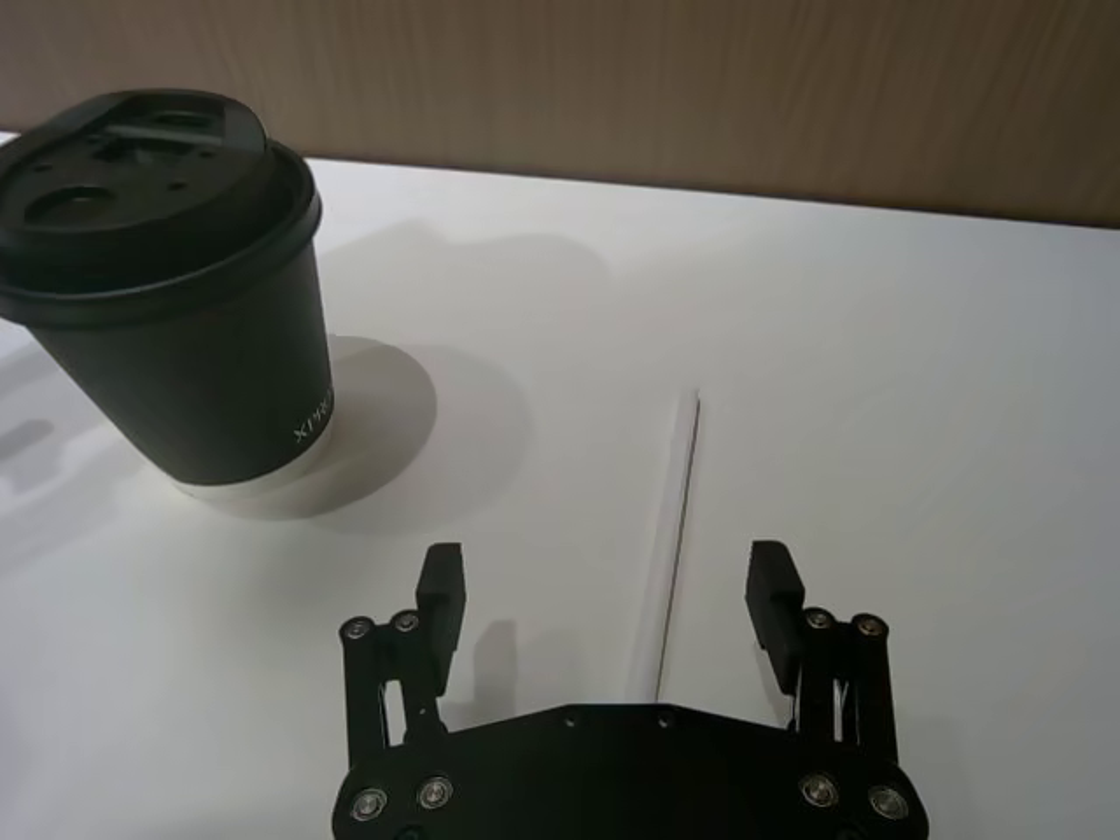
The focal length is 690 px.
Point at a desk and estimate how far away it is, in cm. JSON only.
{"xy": [928, 335], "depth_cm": 30.9}
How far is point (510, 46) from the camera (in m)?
0.354
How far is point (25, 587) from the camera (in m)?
0.210
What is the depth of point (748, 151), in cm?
37.3
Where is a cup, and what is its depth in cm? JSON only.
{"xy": [177, 298], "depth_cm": 16.4}
